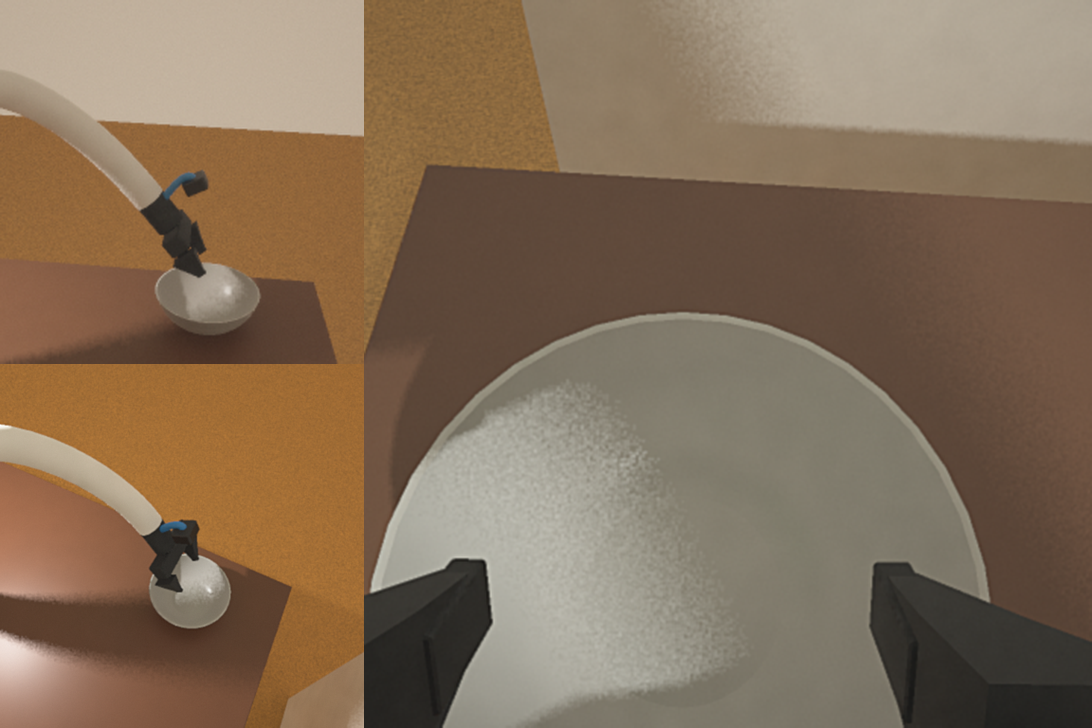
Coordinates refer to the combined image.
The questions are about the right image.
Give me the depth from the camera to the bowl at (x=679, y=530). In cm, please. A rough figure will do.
Roughly 25 centimeters.
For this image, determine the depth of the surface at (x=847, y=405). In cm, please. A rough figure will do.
Estimated at 23 centimeters.
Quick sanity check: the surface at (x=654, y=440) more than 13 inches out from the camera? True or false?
False
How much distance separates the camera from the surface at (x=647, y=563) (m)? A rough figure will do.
It's about 0.24 meters away.
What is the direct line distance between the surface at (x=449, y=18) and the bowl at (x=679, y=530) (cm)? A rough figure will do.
Around 204 centimeters.
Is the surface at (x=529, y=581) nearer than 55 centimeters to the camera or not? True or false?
True
